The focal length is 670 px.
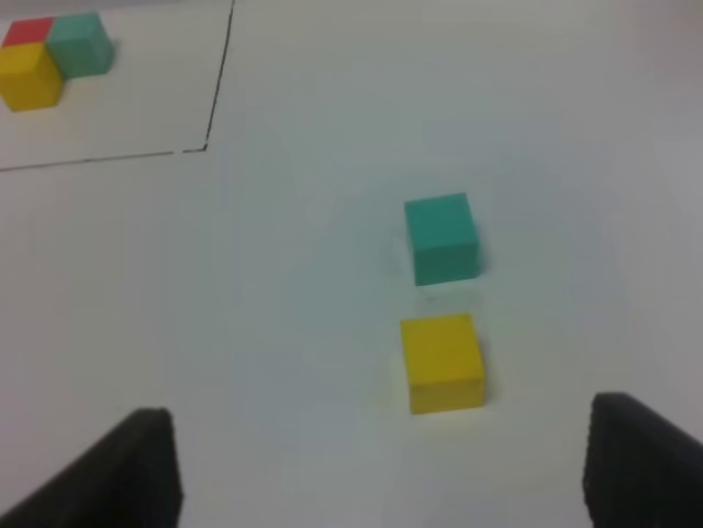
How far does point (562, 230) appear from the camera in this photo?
1.377ft

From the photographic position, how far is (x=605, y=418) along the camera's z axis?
11.0cm

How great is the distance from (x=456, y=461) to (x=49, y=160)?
366 millimetres

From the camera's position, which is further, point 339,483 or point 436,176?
point 436,176

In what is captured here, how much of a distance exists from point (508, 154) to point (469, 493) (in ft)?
0.77

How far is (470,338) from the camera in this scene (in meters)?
0.34

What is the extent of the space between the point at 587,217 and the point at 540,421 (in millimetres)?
143

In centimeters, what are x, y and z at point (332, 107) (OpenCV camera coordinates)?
(-1.6, -12.0, 51.0)

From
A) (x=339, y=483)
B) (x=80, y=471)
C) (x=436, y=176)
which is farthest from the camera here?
(x=436, y=176)

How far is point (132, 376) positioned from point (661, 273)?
31.3 cm

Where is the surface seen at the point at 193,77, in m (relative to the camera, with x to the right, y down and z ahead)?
(-0.129, -0.150, 0.541)

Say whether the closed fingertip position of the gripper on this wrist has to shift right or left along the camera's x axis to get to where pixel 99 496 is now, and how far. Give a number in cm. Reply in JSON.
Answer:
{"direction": "left", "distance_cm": 3.6}

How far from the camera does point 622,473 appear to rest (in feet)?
0.34

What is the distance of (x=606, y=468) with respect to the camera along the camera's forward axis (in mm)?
111

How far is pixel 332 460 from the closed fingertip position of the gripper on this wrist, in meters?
0.24

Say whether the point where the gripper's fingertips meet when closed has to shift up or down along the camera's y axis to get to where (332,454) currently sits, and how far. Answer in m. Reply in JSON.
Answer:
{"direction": "down", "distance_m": 0.069}

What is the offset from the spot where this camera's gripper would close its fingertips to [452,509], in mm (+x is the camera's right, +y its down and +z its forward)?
(45, 88, 206)

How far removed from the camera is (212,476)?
34.8cm

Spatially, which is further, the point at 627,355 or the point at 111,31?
the point at 111,31

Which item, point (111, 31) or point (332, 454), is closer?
point (332, 454)

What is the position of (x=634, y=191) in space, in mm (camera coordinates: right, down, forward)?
(180, -47, 432)

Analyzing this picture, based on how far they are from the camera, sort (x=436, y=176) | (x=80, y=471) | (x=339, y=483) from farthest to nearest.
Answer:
1. (x=436, y=176)
2. (x=339, y=483)
3. (x=80, y=471)

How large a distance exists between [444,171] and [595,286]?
12.9 centimetres

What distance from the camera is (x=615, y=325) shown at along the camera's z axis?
377 millimetres

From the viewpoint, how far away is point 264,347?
1.283 feet

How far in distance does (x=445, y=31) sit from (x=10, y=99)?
34.5 centimetres

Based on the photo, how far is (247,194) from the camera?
46.5 centimetres
